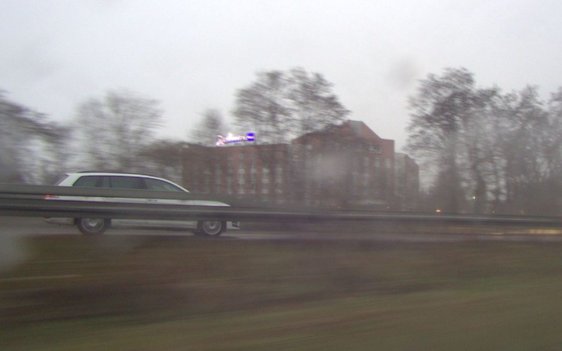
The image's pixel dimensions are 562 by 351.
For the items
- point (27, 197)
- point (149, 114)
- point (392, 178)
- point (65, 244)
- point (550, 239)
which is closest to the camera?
point (65, 244)

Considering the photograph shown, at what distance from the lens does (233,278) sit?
717cm

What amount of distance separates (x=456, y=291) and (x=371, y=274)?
1641 mm

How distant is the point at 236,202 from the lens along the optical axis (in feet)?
28.5

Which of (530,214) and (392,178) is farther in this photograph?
(392,178)

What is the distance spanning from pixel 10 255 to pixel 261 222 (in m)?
4.23

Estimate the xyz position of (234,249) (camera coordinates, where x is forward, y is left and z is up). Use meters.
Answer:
(8.00, 0.86, -1.34)

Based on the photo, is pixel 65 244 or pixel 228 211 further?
pixel 228 211

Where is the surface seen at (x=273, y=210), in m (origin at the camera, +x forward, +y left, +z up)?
(9.04, 0.14, -0.71)

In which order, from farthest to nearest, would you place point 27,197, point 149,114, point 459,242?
point 149,114, point 459,242, point 27,197

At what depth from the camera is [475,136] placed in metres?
46.8

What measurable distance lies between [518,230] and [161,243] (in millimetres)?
9434

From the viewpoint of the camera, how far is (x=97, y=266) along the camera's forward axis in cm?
694

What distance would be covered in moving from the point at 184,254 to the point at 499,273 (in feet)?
21.9

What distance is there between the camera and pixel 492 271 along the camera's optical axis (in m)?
8.97

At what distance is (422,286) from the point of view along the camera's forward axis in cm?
797

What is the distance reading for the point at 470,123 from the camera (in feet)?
153

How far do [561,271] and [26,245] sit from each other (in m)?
11.0

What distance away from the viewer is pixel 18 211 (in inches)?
303

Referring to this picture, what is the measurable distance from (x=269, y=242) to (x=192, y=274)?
72.8 inches

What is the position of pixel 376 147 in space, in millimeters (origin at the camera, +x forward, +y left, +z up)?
(51455, -11694, 3274)

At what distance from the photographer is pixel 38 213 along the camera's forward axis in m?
7.75

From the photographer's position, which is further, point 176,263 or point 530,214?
point 530,214
